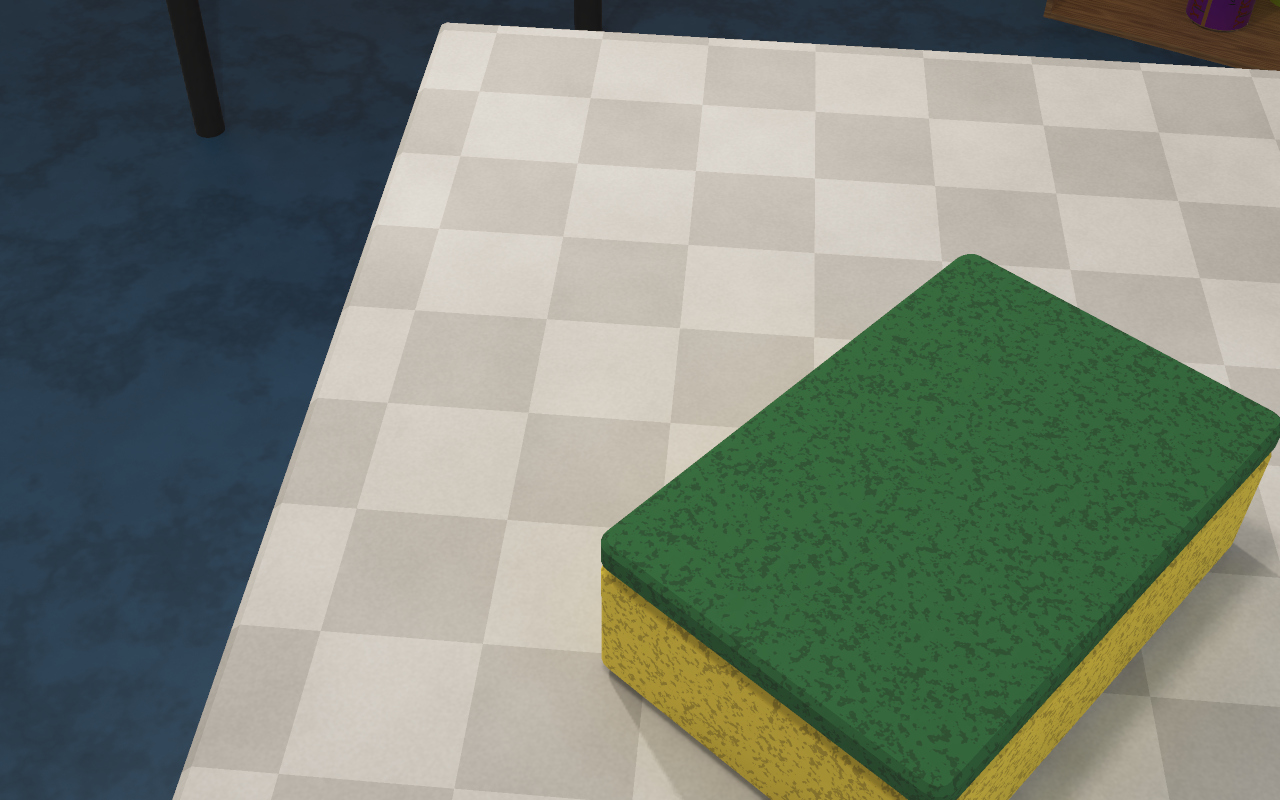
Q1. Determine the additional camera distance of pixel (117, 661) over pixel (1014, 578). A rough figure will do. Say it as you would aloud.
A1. Seven hundred eighty-two millimetres

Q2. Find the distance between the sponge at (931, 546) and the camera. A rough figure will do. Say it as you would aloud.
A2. Two hundred thirty-five millimetres

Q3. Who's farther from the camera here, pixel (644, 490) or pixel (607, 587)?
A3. Pixel (644, 490)

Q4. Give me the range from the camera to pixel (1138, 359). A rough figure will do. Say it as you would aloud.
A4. Two hundred sixty-six millimetres

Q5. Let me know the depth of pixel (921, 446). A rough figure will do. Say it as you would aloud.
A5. Two hundred fifty millimetres

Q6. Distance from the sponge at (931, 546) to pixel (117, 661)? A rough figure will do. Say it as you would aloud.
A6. Eight hundred eighty-six millimetres

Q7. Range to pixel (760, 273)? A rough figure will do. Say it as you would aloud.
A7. Three hundred thirty-three millimetres

